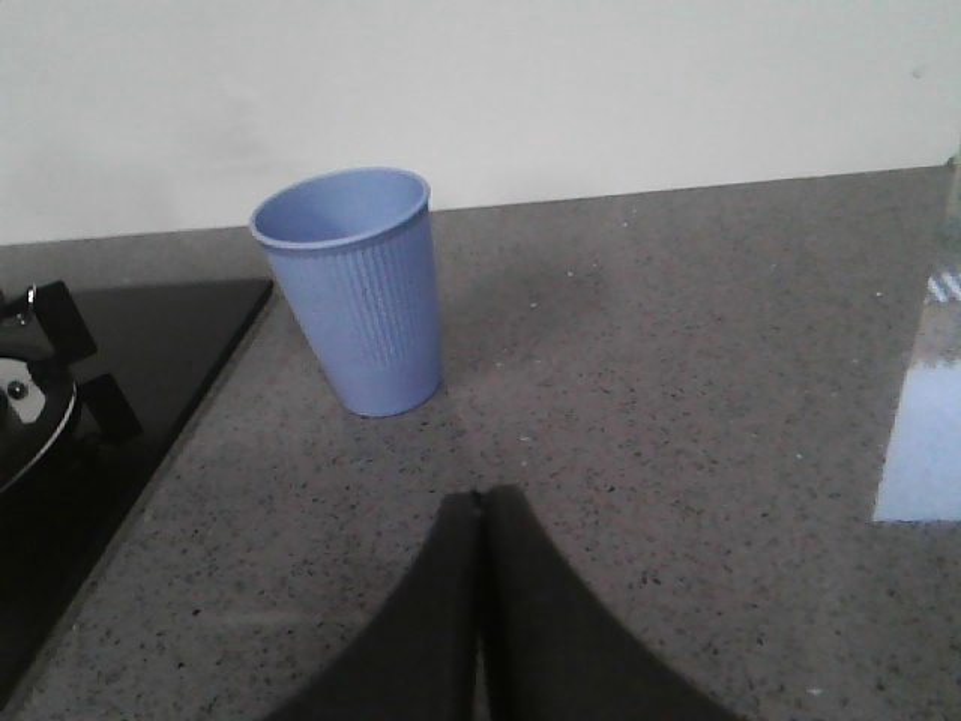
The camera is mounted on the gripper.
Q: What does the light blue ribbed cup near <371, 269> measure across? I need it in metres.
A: About 0.069 m across.
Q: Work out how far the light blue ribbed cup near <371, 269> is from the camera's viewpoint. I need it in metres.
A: Estimated at 0.310 m.
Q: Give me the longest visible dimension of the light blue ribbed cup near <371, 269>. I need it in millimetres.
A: I'd say 122 mm.
